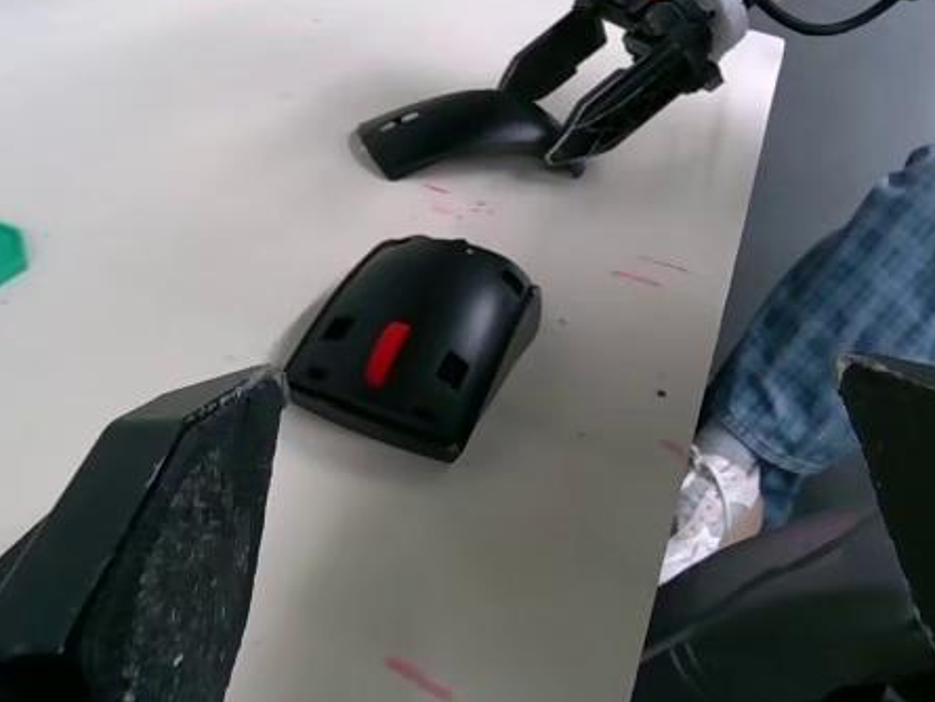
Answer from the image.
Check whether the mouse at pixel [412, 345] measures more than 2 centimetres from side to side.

yes

